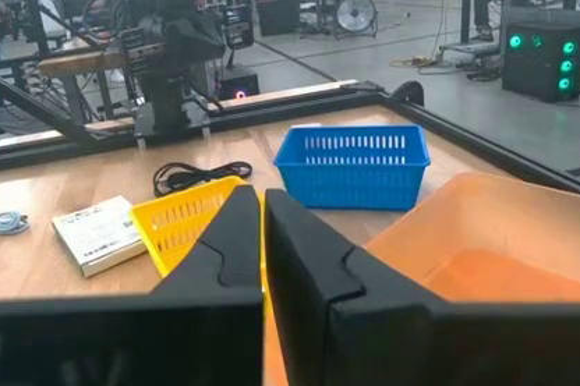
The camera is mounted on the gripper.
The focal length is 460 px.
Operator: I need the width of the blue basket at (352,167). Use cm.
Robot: About 14.0 centimeters.
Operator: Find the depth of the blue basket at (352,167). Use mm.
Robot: About 446 millimeters.
